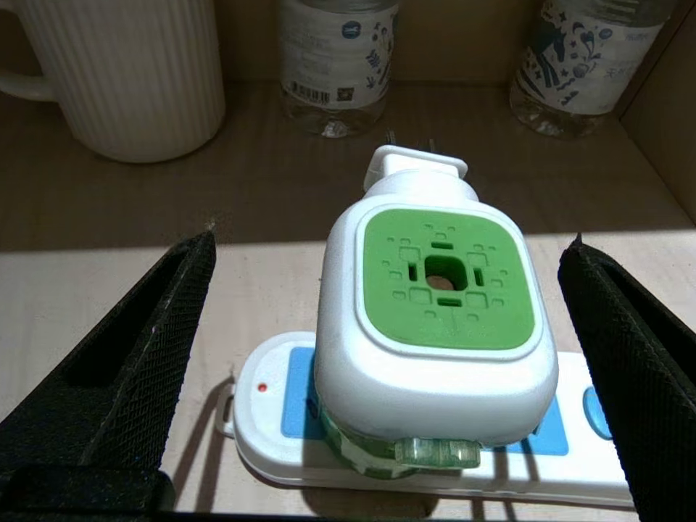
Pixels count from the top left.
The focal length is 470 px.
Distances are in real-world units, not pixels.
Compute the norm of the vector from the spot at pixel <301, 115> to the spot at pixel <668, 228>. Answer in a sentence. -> The actual distance between the spot at pixel <301, 115> and the spot at pixel <668, 228> is close to 227 millimetres.
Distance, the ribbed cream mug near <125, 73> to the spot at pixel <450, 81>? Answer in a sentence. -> The distance separating the ribbed cream mug near <125, 73> and the spot at pixel <450, 81> is roughly 223 millimetres.
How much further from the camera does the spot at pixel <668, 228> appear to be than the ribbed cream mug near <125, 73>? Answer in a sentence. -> With the ribbed cream mug near <125, 73> set to zero depth, the spot at pixel <668, 228> sits at 46 millimetres.
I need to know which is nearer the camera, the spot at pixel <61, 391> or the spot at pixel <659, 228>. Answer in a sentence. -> Of the two, the spot at pixel <61, 391> and the spot at pixel <659, 228>, the one nearest the camera is the spot at pixel <61, 391>.
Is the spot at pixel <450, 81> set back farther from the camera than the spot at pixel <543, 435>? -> yes
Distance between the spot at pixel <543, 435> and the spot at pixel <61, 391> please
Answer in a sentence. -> The real-world distance between the spot at pixel <543, 435> and the spot at pixel <61, 391> is approximately 150 millimetres.
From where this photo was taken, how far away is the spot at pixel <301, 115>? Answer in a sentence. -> From the look of it, the spot at pixel <301, 115> is 286 millimetres from the camera.
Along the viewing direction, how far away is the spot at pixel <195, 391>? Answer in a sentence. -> The distance from the camera to the spot at pixel <195, 391> is 191 millimetres.
